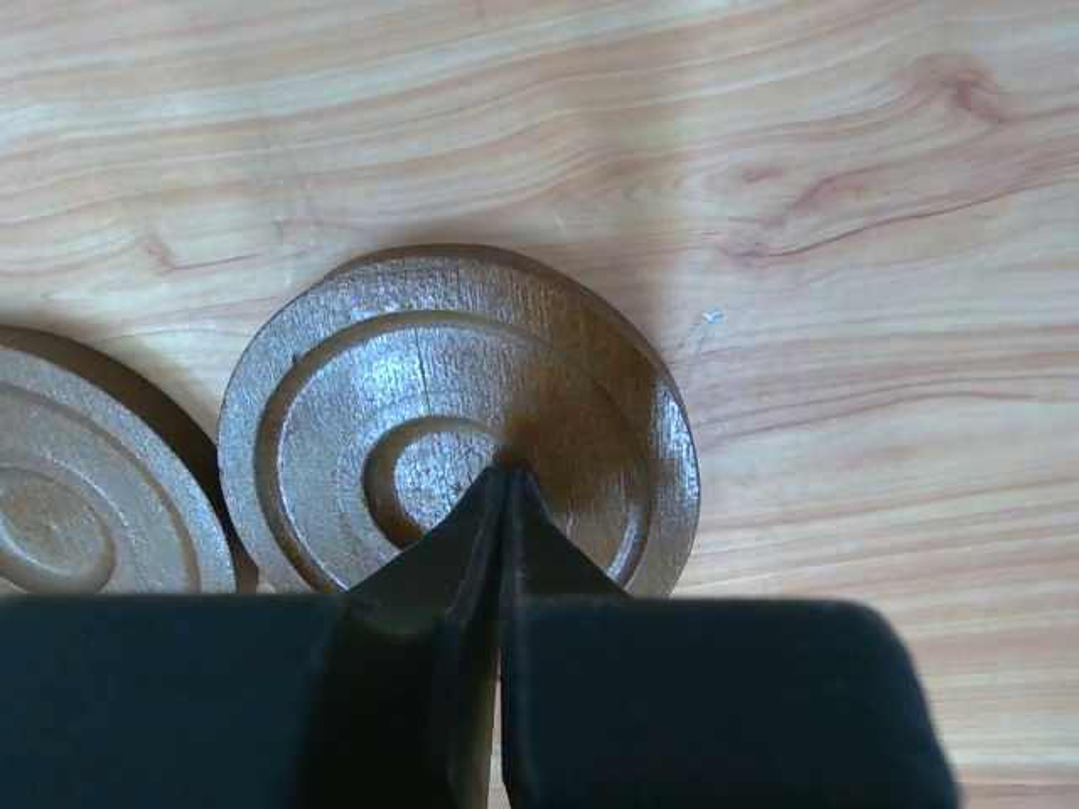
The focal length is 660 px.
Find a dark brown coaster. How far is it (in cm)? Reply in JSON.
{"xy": [440, 361], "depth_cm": 13.5}
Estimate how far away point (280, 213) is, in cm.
13.5
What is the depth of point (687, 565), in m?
0.160
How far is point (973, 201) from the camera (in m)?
0.121
